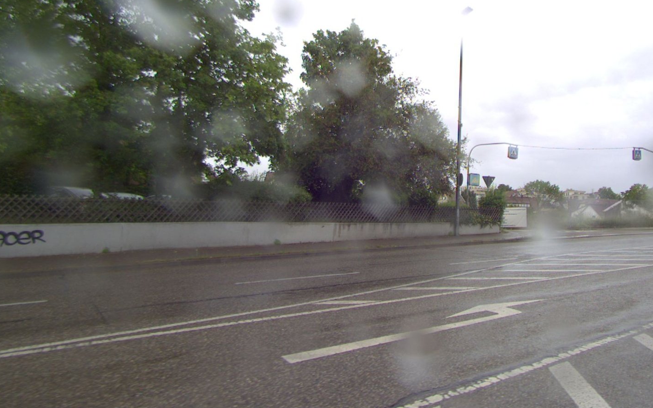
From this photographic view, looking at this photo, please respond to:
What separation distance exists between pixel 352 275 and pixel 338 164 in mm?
12207

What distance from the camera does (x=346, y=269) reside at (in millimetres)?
10222

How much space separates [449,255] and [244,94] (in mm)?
8688

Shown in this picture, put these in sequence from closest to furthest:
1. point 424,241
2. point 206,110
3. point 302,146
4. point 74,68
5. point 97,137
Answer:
point 74,68 → point 97,137 → point 206,110 → point 424,241 → point 302,146

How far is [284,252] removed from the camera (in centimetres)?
1380

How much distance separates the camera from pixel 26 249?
41.4ft

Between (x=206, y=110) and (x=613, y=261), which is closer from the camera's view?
(x=613, y=261)

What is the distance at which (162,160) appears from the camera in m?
17.3

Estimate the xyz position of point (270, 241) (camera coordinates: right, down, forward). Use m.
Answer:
(-1.93, 1.25, 16.08)

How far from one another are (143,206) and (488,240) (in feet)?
42.6

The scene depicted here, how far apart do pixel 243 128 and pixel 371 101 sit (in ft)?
24.2

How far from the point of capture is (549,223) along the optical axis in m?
39.6

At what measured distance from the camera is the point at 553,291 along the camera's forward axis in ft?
25.3

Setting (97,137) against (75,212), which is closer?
(75,212)

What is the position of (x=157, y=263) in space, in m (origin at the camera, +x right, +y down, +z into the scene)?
(-4.14, 1.43, 11.69)

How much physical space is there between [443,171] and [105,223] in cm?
1364

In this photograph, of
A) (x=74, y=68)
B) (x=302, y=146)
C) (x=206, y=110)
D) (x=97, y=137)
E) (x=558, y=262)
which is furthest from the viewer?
(x=302, y=146)

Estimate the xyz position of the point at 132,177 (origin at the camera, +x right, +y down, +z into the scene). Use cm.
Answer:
(-1640, -218, 4032)

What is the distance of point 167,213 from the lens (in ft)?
52.3

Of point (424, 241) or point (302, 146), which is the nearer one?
point (424, 241)

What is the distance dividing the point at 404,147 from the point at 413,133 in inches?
64.2

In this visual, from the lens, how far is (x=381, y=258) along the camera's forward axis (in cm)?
1238

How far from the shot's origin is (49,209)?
42.6 ft
